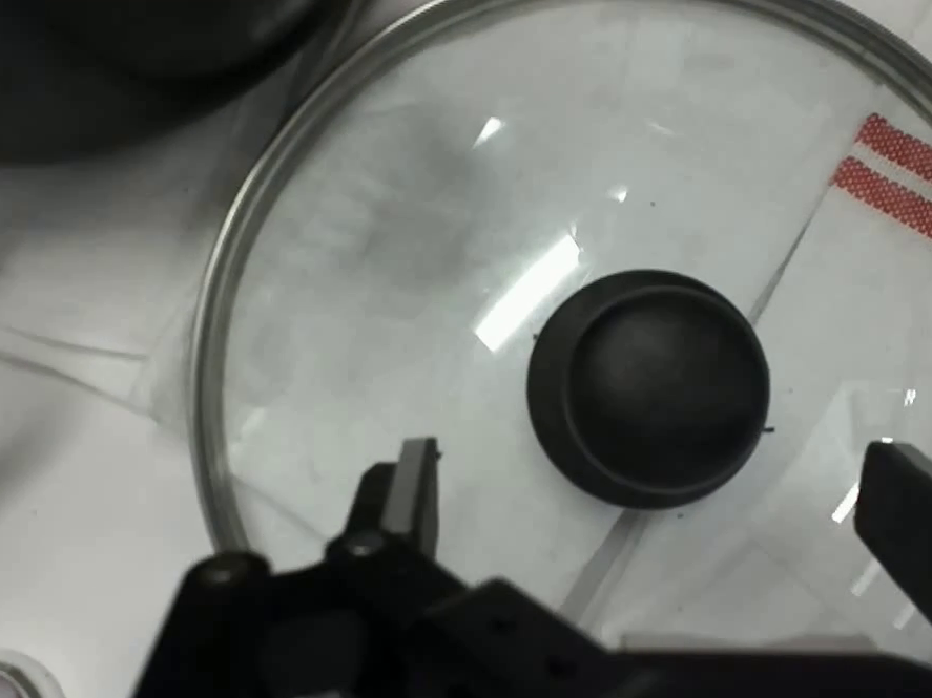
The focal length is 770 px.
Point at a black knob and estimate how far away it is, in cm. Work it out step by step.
Position in the image: (646, 368)
Endpoints: (526, 389), (768, 389)
Span in pixels = 768 - 526 = 242 px
Actual span ~ 6.2 cm
Depth = focal length * actual span / span in pixels = 770 * 6.2 / 242 = 19.7 cm
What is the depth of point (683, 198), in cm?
23.3
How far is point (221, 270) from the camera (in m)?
0.23
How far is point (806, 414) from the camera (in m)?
0.23
